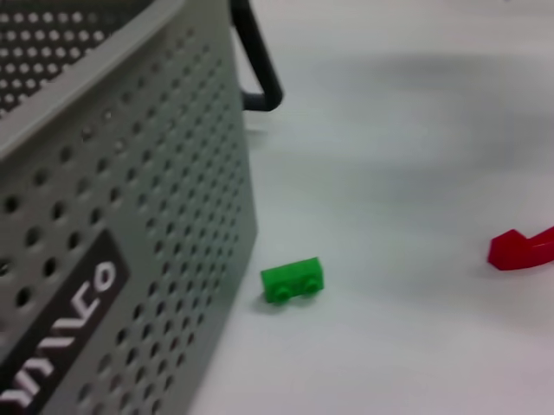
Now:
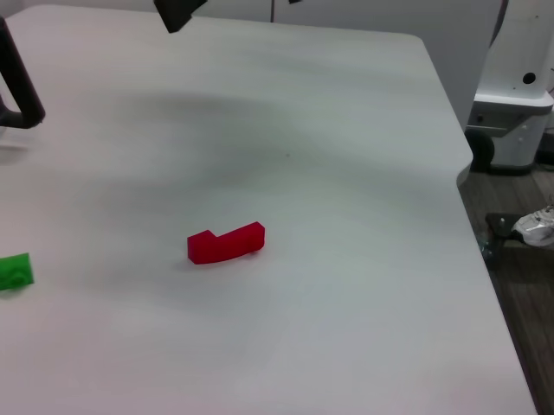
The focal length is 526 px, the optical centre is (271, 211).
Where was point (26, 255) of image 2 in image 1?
[315, 259]
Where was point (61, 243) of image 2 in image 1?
[336, 240]
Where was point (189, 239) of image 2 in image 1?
[492, 240]
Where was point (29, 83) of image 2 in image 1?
[274, 62]
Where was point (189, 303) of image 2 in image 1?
[509, 321]
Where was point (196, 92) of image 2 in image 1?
[424, 51]
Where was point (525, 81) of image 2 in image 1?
out of view
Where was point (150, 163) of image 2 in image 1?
[400, 143]
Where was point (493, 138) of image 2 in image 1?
out of view
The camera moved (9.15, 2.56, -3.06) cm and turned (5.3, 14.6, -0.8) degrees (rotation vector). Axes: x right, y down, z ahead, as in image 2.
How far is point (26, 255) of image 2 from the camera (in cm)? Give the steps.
Same point in image 1: (315, 259)
Lens distortion: small
Corrected for the turn = (315, 259) rotated by (-5.3, -14.6, 0.8) degrees = (179, 309)
Parallax in x = 179 - 26 = 153 px
Pixels from centre = 179 - 271 = -92 px
Depth = (focal length * move right - pixels from centre * move ahead) / parallax = (526 * 9.15 - (-92) * (-3.06)) / 153 = (4812.9 - 281.52) / 153 = 4531.38 / 153 = 29.6 cm
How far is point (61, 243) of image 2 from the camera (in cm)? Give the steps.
Same point in image 1: (336, 240)
Lens distortion: small
Corrected for the turn = (336, 240) rotated by (-5.3, -14.6, 0.8) degrees = (200, 289)
Parallax in x = 200 - 61 = 139 px
Pixels from centre = 200 - 271 = -71 px
Depth = (focal length * move right - pixels from centre * move ahead) / parallax = (526 * 9.15 - (-71) * (-3.06)) / 139 = (4812.9 - 217.26) / 139 = 4595.64 / 139 = 33.1 cm
